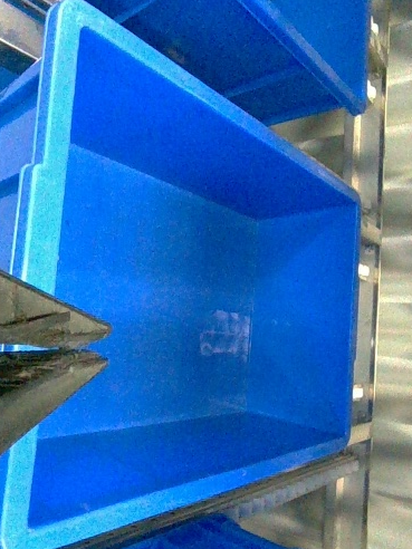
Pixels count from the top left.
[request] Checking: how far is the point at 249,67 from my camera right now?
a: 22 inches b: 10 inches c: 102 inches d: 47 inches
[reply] a
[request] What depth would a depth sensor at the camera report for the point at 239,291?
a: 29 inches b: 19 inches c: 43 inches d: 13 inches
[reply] a
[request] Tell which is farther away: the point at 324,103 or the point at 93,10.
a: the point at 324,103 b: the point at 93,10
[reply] a
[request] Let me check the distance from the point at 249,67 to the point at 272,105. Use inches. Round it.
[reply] 4 inches.
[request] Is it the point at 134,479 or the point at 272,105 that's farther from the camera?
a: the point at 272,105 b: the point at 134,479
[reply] a
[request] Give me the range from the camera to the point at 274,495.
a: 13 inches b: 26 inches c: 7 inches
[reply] b
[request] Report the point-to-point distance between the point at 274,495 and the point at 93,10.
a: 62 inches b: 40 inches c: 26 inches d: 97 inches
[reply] c
